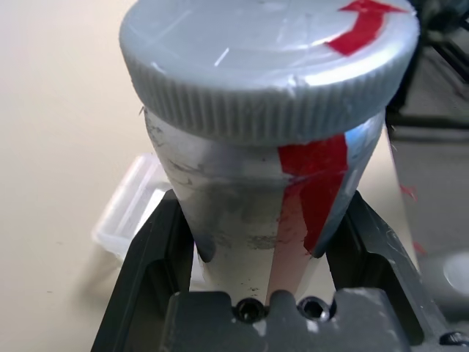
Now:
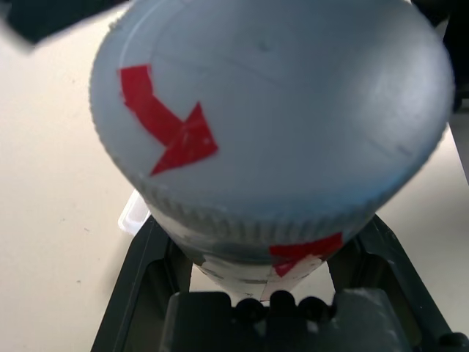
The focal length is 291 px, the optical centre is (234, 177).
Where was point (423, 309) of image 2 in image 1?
on the gripper
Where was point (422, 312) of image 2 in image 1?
on the gripper
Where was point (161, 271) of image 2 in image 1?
on the gripper
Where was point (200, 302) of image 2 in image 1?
on the gripper
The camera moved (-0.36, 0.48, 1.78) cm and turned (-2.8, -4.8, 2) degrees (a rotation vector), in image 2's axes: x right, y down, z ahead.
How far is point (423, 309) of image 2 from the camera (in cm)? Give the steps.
In image 1: it moves with the camera, so can't triangulate
Depth by eye ~ 7.0 cm
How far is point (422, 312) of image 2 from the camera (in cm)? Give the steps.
In image 1: it moves with the camera, so can't triangulate
Depth by eye ~ 7.0 cm
